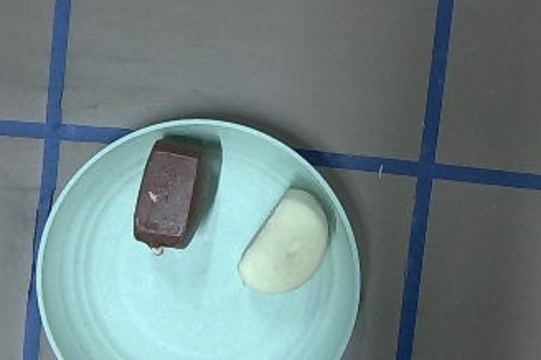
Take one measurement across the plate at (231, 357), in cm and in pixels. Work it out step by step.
True span ≈ 19.8 cm
Edges: (61, 196), (338, 359)
Apparent span = √((338 - 61)² + (359 - 196)²) = 321 px
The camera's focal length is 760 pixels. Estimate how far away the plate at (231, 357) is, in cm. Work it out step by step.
Depth = focal length · true span / apparent span = 760 · 19.8 / 321 = 46.9 cm
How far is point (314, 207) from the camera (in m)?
0.458
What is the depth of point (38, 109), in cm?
49.1
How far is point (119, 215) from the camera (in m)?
0.488
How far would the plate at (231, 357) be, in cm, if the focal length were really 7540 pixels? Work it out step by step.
Depth = focal length · true span / apparent span = 7540 · 19.8 / 321 = 465.1 cm
